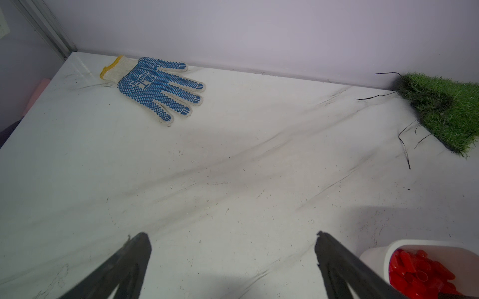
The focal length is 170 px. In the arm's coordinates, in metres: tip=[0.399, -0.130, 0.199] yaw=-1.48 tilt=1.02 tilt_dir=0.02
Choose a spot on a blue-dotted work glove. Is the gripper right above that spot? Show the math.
Blue-dotted work glove: pixel (155, 87)
Where the gripper would land: (223, 250)
Error right in the image ≈ -0.157 m
Error up in the image ≈ 0.289 m
Image right, in the arm's axes = (cos(yaw), sin(yaw)) = (cos(-1.48), sin(-1.48)) = (0.091, -0.996)
Image up, in the arm's axes = (-sin(yaw), cos(yaw)) = (0.996, 0.091)
Move = error right · image right + error up · image up = -0.157 · (0.091, -0.996) + 0.289 · (0.996, 0.091) = (0.274, 0.183) m
New position = tip + move = (0.399, -0.130) + (0.274, 0.183) = (0.673, 0.053) m
Length of the move = √(0.274² + 0.183²) = 0.329 m
Lined up (within 0.02 m)? 0.329 ≥ 0.02, so no
